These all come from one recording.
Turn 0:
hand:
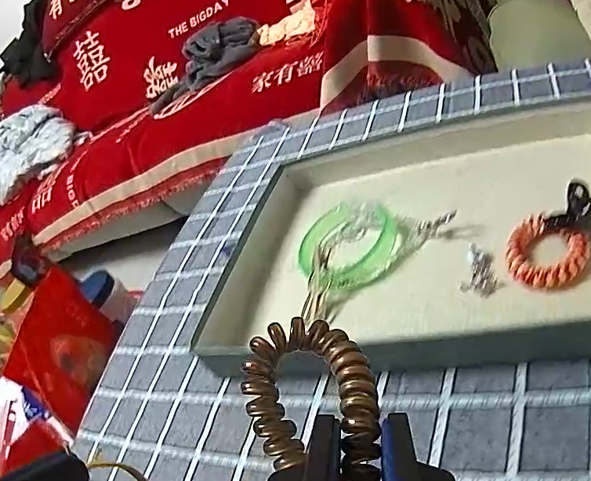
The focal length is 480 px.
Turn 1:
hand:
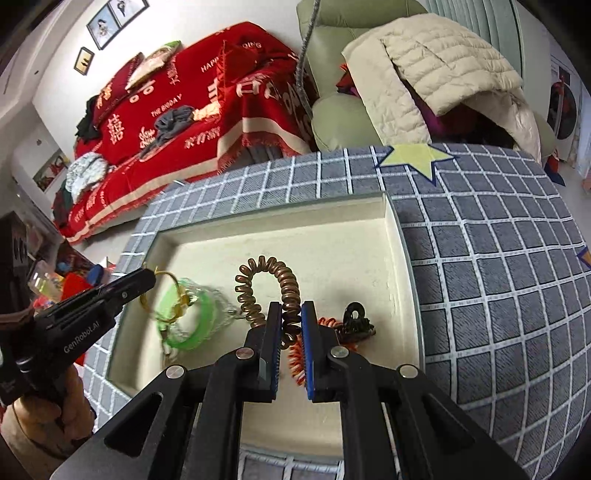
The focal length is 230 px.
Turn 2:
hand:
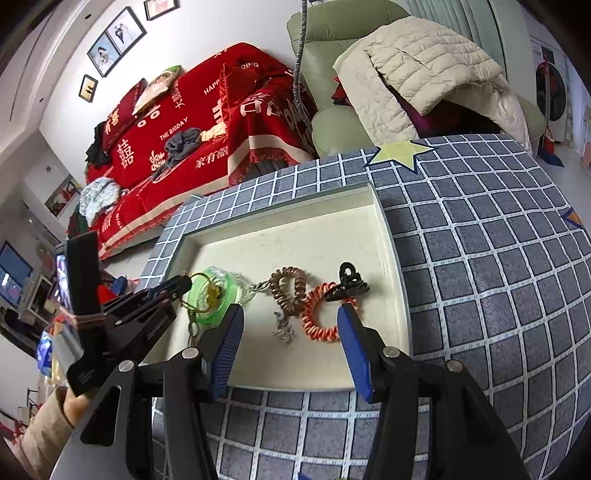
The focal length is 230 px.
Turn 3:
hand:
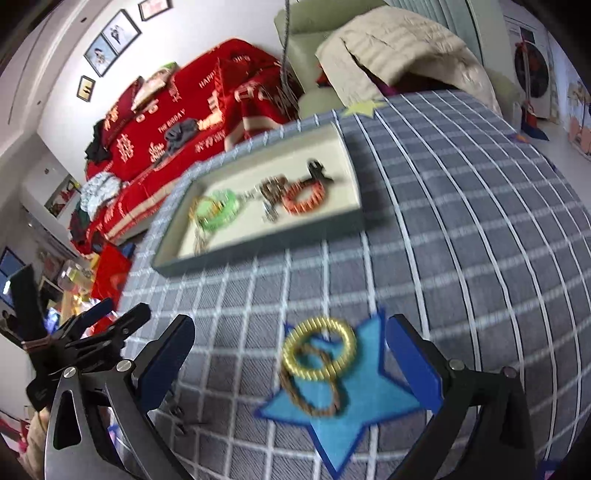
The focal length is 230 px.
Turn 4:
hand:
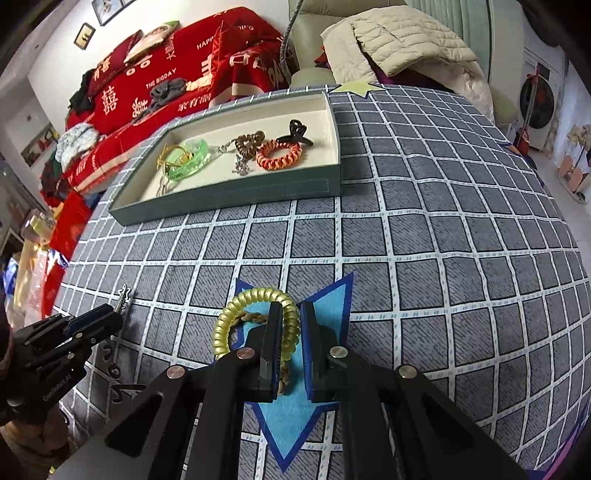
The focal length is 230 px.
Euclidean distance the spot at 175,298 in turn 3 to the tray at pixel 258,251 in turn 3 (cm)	14
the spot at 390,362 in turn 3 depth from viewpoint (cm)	14
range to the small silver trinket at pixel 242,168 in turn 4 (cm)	24
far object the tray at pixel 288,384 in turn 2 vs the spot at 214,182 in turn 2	spot at 214,182 in turn 2
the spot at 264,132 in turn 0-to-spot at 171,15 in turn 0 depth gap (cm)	108
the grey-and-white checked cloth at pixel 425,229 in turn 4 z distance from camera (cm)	16
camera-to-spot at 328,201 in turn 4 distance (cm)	20
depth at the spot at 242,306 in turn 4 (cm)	13
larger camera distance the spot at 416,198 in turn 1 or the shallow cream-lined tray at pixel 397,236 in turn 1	spot at 416,198 in turn 1
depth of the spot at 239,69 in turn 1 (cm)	74
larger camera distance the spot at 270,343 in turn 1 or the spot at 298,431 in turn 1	spot at 298,431 in turn 1
